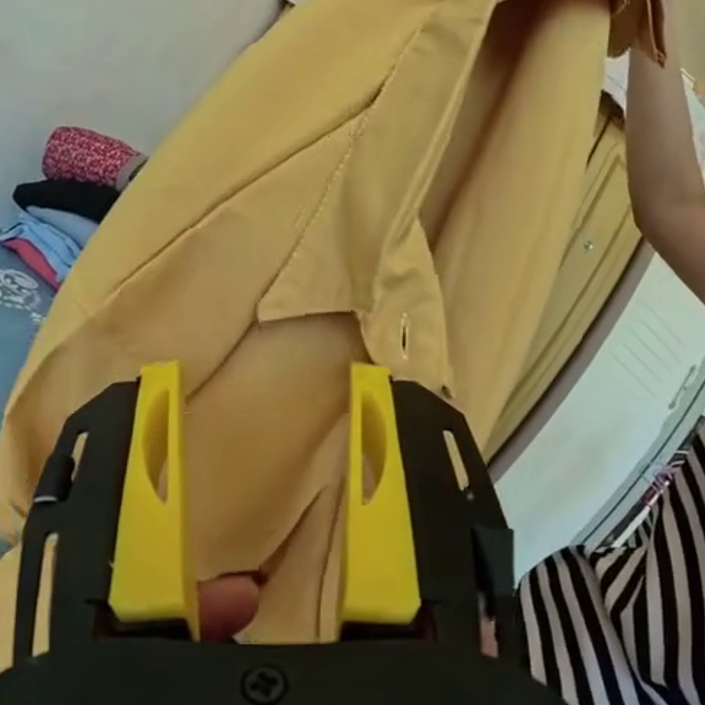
(1) the spot at (42, 169) further from lens than the spot at (403, 614)
[a] No
[b] Yes
Solution: b
(2) How far back from the lens is the spot at (36, 117)?
[a] 22.2in
[b] 32.9in
[c] 15.0in
[d] 48.8in
Solution: b
(3) Which is more close to camera, the spot at (83, 110) or the spot at (87, 594)?
[a] the spot at (87, 594)
[b] the spot at (83, 110)
Solution: a
